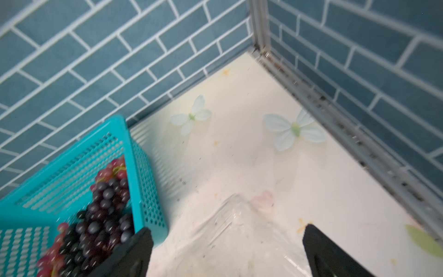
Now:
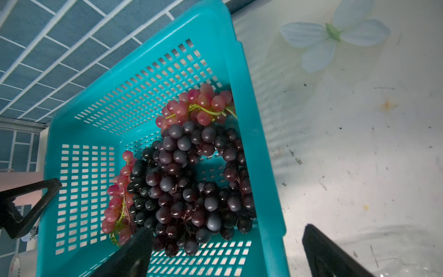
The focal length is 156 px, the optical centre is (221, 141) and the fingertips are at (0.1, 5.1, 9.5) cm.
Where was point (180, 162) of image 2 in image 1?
[106, 208]
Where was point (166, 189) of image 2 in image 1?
[93, 230]
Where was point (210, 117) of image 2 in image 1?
[125, 171]
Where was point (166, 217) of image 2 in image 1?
[92, 250]
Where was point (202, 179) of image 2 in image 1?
[123, 215]
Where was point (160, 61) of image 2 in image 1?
[91, 147]
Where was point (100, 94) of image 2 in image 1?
[35, 184]
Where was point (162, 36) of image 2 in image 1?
[92, 133]
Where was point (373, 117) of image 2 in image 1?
[211, 149]
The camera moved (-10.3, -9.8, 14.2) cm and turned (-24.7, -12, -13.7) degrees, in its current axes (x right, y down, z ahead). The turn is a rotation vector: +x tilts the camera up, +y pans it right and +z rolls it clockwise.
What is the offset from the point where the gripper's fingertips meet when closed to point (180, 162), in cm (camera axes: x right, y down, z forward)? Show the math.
In image 1: (106, 208)
Lens distortion: small, but non-square pixels can throw off triangulation
Depth by eye ≈ 20.9 cm
Right of the camera ≈ -5.6 cm
Down from the camera ≈ 2.6 cm
Offset = (right, down, depth) - fingertips = (-5.6, 2.6, 20.9) - (0.1, 5.1, 9.5) = (-5.7, -2.5, 11.4) cm
Between the fingers? no
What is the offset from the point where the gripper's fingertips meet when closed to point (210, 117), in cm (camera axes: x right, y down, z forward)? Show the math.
In image 1: (125, 171)
Lens distortion: small
Without the rotation = (125, 171) rotated by (24.7, 12, 13.7) degrees = (167, 85)
Disparity in x = 167 - 210 = -43 px
Pixels from centre = 167 - 221 = -54 px
Depth = (focal length * move right - pixels from centre * move ahead) / disparity = (156 * (-10.3) - (-54) * 14.2) / (-43) = (-1606.8 - (-766.8)) / (-43) = -840 / (-43) = 19.5 cm
Right of the camera = (x - centre x) * depth / focal length = (210 - 221) * 19.5 / 156 = -1.4 cm
Down from the camera = (y - centre y) * depth / focal length = (117 - 141) * 19.5 / 156 = -3.0 cm
Offset = (right, down, depth) - fingertips = (-1.4, -3.0, 19.5) - (0.1, 5.1, 9.5) = (-1.5, -8.1, 10.0) cm
Between the fingers? no
